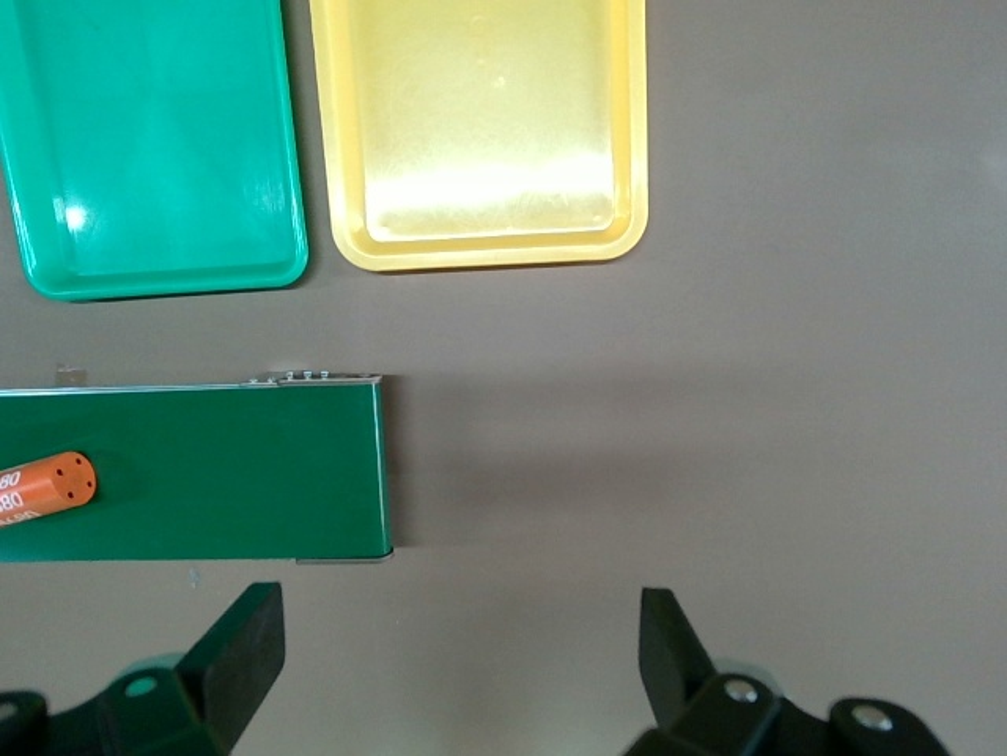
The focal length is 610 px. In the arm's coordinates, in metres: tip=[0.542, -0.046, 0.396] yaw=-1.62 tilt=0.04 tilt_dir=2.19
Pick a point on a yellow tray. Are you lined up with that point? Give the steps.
Yellow tray: at (480, 126)
Spot straight below the gripper: (506, 383)
Gap right in the image: about -0.020 m
Gap up in the image: about 0.222 m
Image right, in the arm's axes = (cos(yaw), sin(yaw)) = (cos(-1.62), sin(-1.62)) = (-0.049, -0.999)
Image up, in the arm's axes = (-sin(yaw), cos(yaw)) = (0.999, -0.049)
Move = gap right * image right + gap up * image up = -0.020 * (-0.049, -0.999) + 0.222 * (0.999, -0.049) = (0.223, 0.009) m
Target = tip + move = (0.542, -0.046) + (0.223, 0.009) = (0.765, -0.037) m
Length of the move = sqrt(0.223^2 + 0.009^2) = 0.223 m
Lined up (within 0.02 m)? 0.223 >= 0.02, so no
